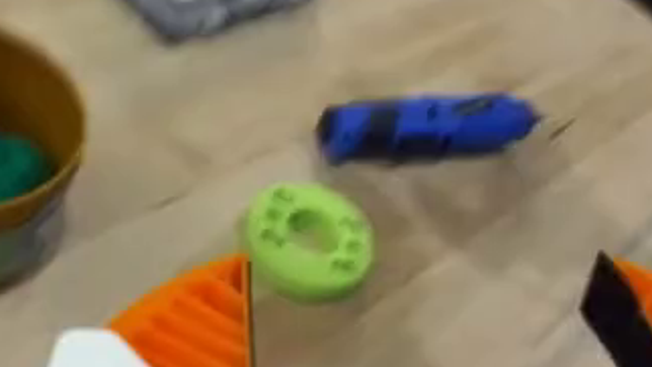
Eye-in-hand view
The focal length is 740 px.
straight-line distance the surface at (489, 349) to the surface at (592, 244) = 0.173 m
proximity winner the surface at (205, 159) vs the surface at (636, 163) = the surface at (205, 159)
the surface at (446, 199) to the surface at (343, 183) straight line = 0.089 m
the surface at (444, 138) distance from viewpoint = 0.596 m
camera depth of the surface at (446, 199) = 0.596 m
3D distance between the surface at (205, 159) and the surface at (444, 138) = 0.193 m
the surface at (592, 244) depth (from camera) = 0.632 m
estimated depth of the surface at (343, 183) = 0.563 m
